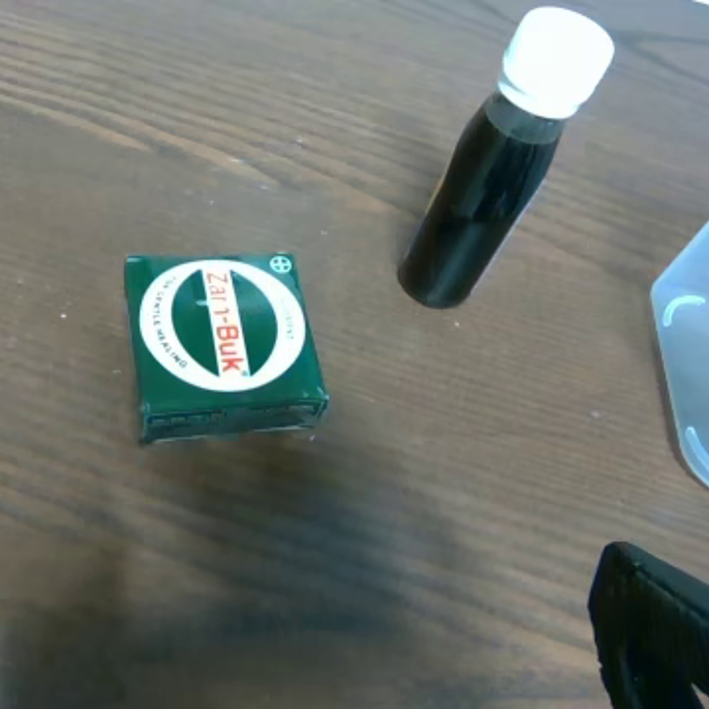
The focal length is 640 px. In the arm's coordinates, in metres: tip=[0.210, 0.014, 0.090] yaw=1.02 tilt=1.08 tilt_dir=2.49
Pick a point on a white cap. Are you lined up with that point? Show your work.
White cap: at (560, 50)
Spot straight below the gripper: (202, 686)
Error right in the image ≈ 0.088 m
Error up in the image ≈ 0.161 m
Image right, in the arm's axes = (cos(yaw), sin(yaw)) = (cos(1.02), sin(1.02)) = (0.523, 0.852)
Image up, in the arm's axes = (-sin(yaw), cos(yaw)) = (-0.852, 0.523)
Move = error right × image right + error up × image up = 0.088 × (0.523, 0.852) + 0.161 × (-0.852, 0.523) = (-0.091, 0.159) m
Target = tip + move = (0.210, 0.014) + (-0.091, 0.159) = (0.119, 0.173) m
Length of the move = √((-0.091)² + 0.159²) = 0.183 m
Lined up (within 0.02 m)? 0.183 ≥ 0.02, so no
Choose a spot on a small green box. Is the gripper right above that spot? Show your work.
Small green box: at (227, 371)
Spot straight below the gripper: (202, 686)
Error right in the image ≈ 0.000 m
Error up in the image ≈ 0.088 m
Image right, in the arm's axes = (cos(yaw), sin(yaw)) = (cos(1.02), sin(1.02)) = (0.523, 0.852)
Image up, in the arm's axes = (-sin(yaw), cos(yaw)) = (-0.852, 0.523)
Move = error right × image right + error up × image up = 0.000 × (0.523, 0.852) + 0.088 × (-0.852, 0.523) = (-0.075, 0.046) m
Target = tip + move = (0.210, 0.014) + (-0.075, 0.046) = (0.135, 0.060) m
Length of the move = √((-0.075)² + 0.046²) = 0.088 m
Lined up (within 0.02 m)? 0.088 ≥ 0.02, so no
